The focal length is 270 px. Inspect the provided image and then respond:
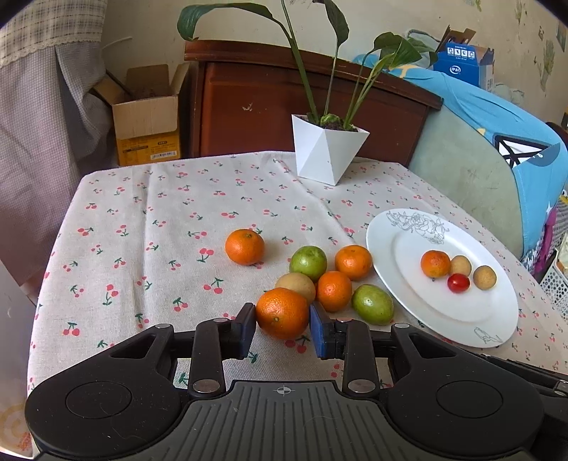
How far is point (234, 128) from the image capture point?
0.351 meters

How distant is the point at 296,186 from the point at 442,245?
20.2cm

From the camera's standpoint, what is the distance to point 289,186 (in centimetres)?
33.7

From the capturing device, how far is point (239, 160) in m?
0.370

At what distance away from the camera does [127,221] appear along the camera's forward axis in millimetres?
225

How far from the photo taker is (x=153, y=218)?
23.5 centimetres

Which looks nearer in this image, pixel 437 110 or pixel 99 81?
pixel 99 81

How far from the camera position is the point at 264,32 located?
55.4cm

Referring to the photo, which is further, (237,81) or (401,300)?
(237,81)

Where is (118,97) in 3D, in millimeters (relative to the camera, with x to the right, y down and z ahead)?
(-360, -319, 423)

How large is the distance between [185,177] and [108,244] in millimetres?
143

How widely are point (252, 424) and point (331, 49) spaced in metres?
0.883

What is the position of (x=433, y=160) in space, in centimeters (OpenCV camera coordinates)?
(31.3, -17.9, 47.7)

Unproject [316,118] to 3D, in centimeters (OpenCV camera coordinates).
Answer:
(4.2, -17.3, 33.2)

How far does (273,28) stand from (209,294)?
2.419 feet

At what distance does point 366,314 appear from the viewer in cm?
18.1

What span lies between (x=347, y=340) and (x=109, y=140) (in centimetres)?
52.3

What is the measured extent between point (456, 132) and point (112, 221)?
579 millimetres

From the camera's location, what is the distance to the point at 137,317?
0.504 ft

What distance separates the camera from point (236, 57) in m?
0.268

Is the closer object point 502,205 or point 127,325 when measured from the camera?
point 127,325

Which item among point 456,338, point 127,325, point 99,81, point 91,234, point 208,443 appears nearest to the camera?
point 208,443

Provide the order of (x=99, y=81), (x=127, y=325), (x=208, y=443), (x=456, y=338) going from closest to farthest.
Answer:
(x=208, y=443), (x=127, y=325), (x=456, y=338), (x=99, y=81)
